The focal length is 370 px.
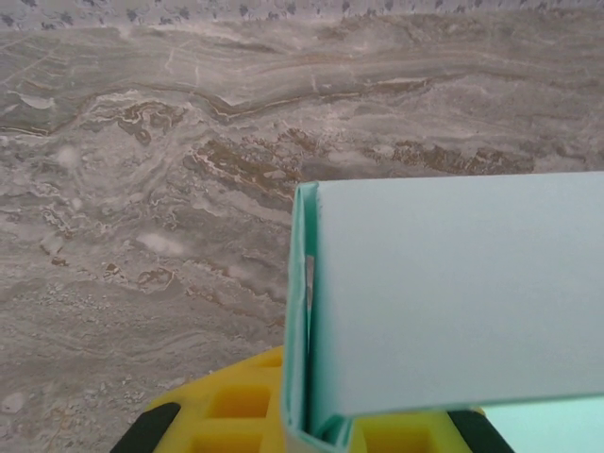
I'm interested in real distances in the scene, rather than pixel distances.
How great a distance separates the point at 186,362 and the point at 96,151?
0.593 ft

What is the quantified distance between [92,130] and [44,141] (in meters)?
0.035

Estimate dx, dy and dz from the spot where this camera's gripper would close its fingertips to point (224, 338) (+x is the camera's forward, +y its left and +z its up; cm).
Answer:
(12.9, 5.1, -3.2)

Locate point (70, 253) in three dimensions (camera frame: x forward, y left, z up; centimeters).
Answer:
(24.1, 15.5, -1.7)

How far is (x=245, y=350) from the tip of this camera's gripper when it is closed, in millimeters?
137

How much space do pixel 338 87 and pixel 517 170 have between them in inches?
6.78

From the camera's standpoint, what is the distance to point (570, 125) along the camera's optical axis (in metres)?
0.341

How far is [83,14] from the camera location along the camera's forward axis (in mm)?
369

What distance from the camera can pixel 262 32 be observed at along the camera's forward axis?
1.238 ft

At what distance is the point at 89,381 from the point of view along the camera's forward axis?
20.4 cm

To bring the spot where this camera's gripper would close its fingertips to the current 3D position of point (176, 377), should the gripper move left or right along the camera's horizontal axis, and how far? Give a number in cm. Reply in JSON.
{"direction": "left", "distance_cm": 7.5}

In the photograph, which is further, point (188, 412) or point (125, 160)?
point (125, 160)

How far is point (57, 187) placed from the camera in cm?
26.6

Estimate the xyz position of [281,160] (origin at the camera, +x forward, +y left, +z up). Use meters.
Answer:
(0.294, 0.020, 0.052)

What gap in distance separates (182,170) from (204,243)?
0.067 meters

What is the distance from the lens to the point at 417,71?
14.33 inches

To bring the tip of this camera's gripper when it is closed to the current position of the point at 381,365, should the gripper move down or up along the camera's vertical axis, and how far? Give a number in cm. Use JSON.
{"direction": "up", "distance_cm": 1.7}

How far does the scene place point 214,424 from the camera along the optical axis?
0.058m

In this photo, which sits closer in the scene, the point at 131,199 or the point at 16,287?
the point at 16,287

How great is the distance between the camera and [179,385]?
20.7 centimetres

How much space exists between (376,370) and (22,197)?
0.301m

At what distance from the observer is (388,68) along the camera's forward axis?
14.31 inches

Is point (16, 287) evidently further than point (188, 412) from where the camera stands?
Yes

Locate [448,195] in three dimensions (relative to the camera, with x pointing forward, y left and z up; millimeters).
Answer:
(63, -24, 5)

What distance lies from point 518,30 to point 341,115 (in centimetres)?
26.1

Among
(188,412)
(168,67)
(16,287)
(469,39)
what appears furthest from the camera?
(469,39)

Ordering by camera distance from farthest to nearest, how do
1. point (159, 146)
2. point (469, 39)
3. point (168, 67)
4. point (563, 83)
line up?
point (469, 39)
point (563, 83)
point (168, 67)
point (159, 146)
